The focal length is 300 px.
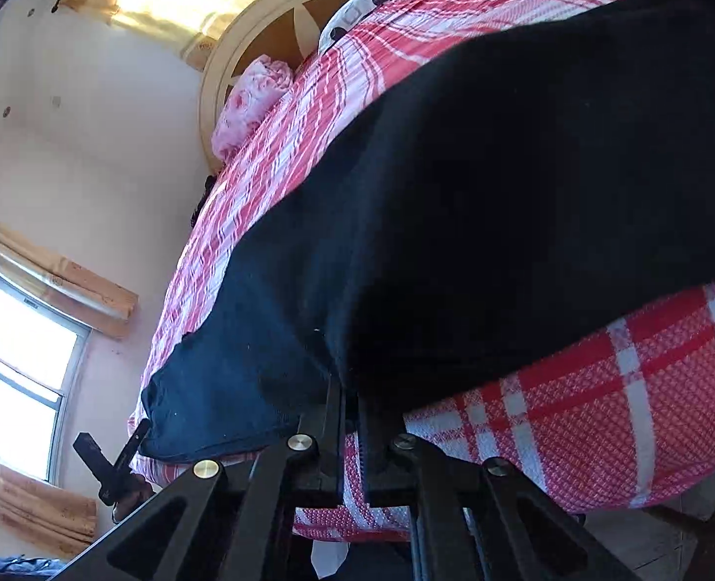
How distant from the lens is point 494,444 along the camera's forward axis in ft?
0.297

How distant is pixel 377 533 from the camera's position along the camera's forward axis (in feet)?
0.362

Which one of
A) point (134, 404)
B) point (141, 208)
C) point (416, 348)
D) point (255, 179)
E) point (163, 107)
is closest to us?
point (416, 348)

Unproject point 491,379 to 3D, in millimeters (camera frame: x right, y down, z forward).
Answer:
(51, 33, 103)

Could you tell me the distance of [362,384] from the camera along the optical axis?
109mm

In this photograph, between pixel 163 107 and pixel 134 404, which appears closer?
pixel 134 404

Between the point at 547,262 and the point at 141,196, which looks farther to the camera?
the point at 141,196

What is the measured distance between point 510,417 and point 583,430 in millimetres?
28

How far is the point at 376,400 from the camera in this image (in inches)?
3.92

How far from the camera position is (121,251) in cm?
156.8

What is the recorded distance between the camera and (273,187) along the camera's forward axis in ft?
1.388

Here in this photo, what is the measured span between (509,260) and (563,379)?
0.149ft

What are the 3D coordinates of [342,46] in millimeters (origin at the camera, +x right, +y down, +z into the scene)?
(-44, -885, 832)

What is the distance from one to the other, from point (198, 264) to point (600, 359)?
710 millimetres

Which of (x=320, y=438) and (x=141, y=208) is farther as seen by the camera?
(x=141, y=208)

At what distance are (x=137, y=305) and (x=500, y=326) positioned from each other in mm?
2006

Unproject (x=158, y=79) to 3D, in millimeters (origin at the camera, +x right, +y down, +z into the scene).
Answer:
(-1292, -1424, 1310)

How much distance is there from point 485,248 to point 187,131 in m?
2.251

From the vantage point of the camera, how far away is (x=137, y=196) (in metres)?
1.824

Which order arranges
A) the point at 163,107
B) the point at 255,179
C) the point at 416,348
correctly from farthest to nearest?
1. the point at 163,107
2. the point at 255,179
3. the point at 416,348

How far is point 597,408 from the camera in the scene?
0.069 meters

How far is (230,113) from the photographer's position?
47.79 inches

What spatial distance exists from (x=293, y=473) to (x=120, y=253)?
216.4 cm
